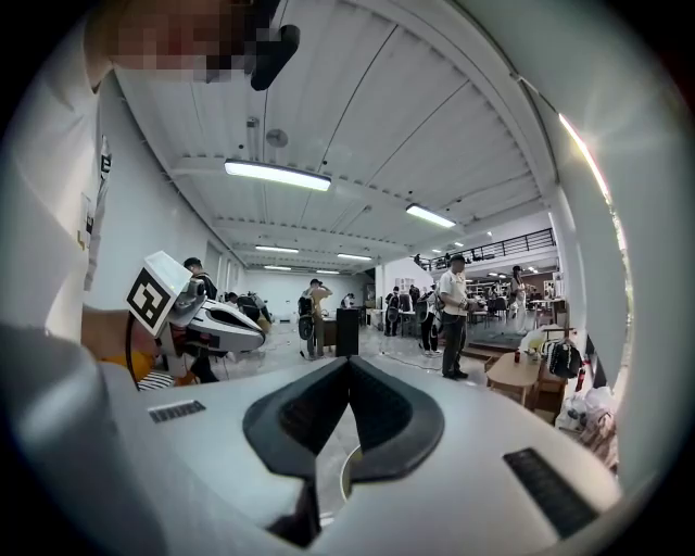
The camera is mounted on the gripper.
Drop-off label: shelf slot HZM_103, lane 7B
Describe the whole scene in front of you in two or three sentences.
You are looking through a fisheye lens into a large, white-walled room with long ceiling lights, where several people are standing around. Dark gripper jaws are in the foreground, and a person in a white top is close by on the left, next to a white device with a black-and-white square marker. On the right there is a wooden table, some bags and clothes, and a raised area with a dark railing above it.
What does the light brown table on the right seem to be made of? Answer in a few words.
It looks like wood.
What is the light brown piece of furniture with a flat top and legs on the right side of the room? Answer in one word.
Table
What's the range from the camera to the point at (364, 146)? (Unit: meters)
about 1.59 m
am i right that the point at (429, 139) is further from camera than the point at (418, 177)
nope
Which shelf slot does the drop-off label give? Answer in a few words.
Shelf slot HZM_103
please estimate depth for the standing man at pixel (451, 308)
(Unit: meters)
about 1.95 m
